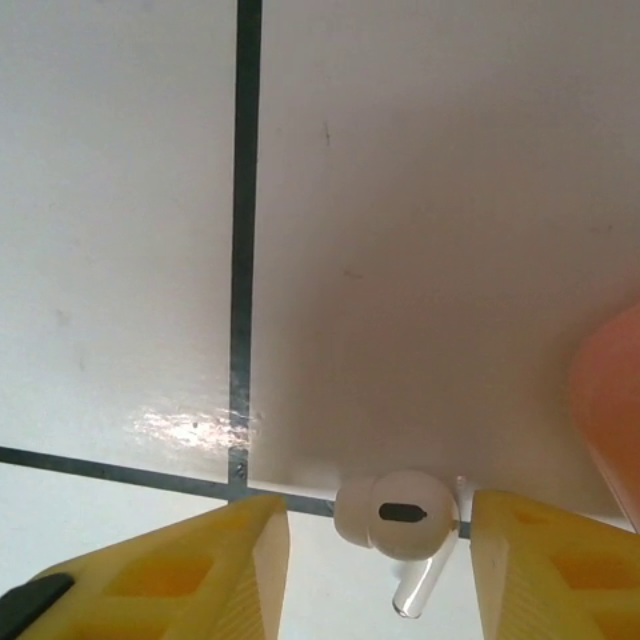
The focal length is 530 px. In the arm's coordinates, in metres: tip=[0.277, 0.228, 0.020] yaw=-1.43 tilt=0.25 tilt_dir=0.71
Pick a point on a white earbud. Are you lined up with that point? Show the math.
White earbud: pixel (396, 510)
Where the gripper would land: (379, 519)
Gap right in the image ≈ 0.003 m
Gap up in the image ≈ 0.002 m
Image right, in the arm's axes = (cos(yaw), sin(yaw)) = (cos(-1.43), sin(-1.43)) = (0.140, -0.990)
Image up, in the arm's axes = (-sin(yaw), cos(yaw)) = (0.990, 0.140)
Move = gap right × image right + gap up × image up = 0.003 × (0.140, -0.990) + 0.002 × (0.990, 0.140) = (0.002, -0.003) m
New position = tip + move = (0.277, 0.228) + (0.002, -0.003) = (0.279, 0.225) m
Distance to move = √(0.002² + (-0.003)²) = 0.004 m
Lined up (within 0.02 m)? 0.004 < 0.02, so yes
